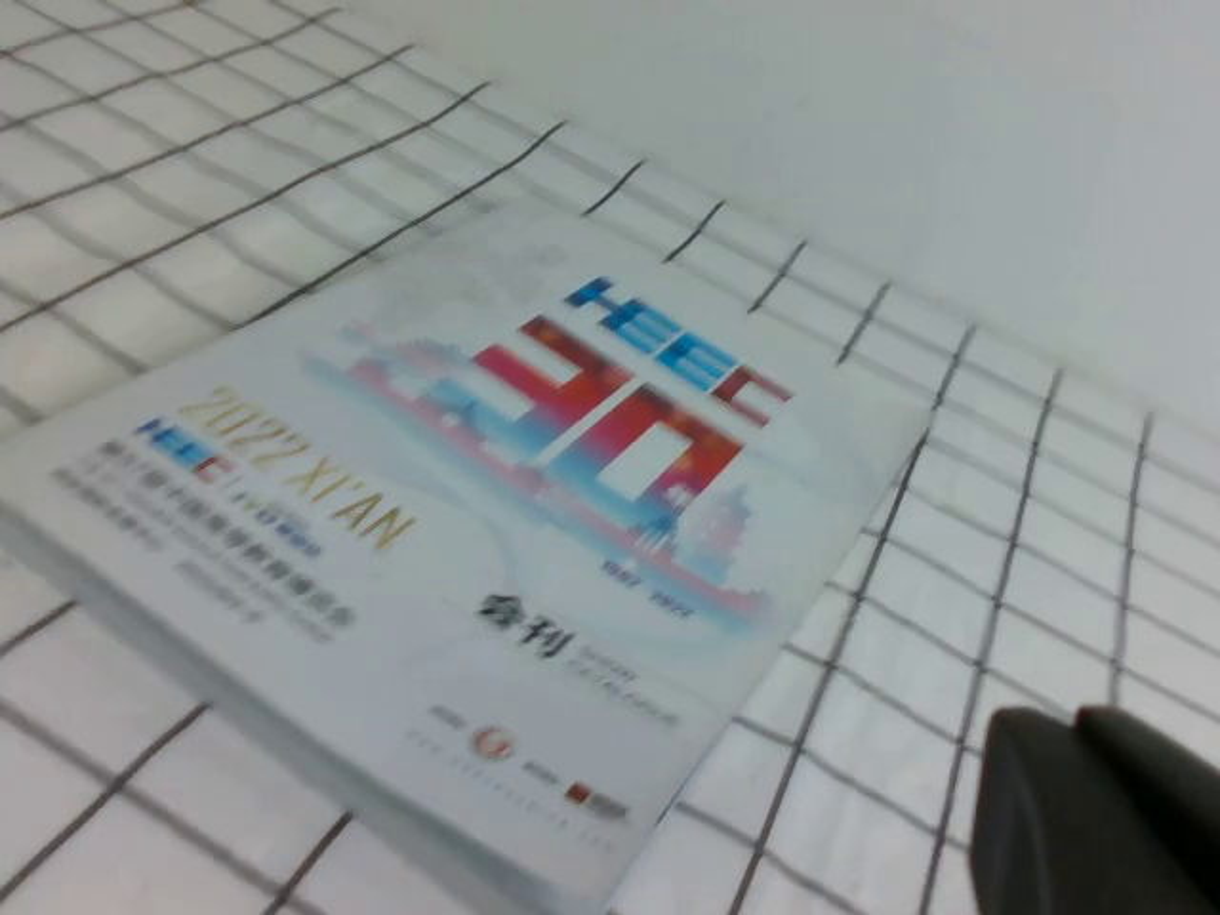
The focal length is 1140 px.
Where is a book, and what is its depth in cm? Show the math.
Position in the image: (477, 525)
Opposite edges: (230, 336), (748, 693)
Apparent size = sqrt((748 - 230)^2 + (693 - 336)^2) = 629 px
True size ≈ 21.2 cm
Distance = focal length * true size / apparent size = 1140 * 21.2 / 629 = 38.4 cm
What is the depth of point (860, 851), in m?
0.33
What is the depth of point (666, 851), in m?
0.31
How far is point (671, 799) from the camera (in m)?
0.30
